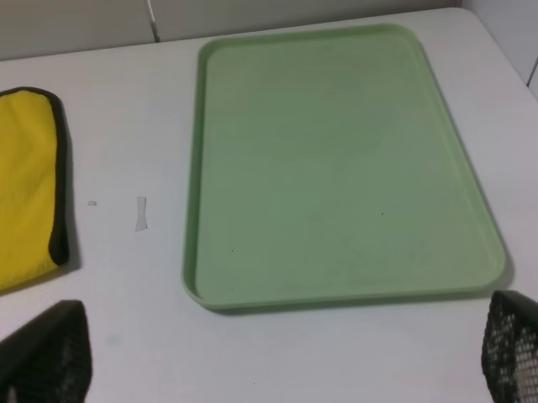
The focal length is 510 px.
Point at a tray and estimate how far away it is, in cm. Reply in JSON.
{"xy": [336, 160], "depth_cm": 52.3}
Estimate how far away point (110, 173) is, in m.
0.522
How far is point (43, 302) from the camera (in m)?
0.429
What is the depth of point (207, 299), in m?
0.427
